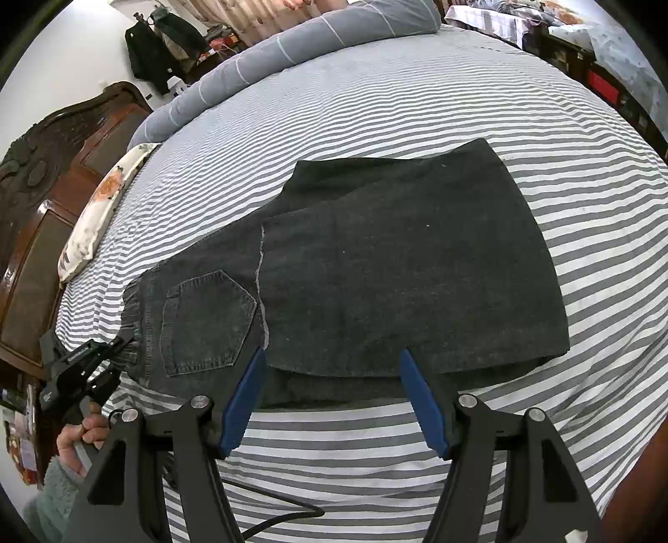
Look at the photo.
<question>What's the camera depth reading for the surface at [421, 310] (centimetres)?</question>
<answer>Approximately 18.6 centimetres</answer>
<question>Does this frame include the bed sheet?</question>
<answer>Yep</answer>
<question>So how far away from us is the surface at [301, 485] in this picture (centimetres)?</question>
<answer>Approximately 16.0 centimetres</answer>
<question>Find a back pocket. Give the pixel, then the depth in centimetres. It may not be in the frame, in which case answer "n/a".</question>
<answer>[207, 322], 24.7 centimetres</answer>
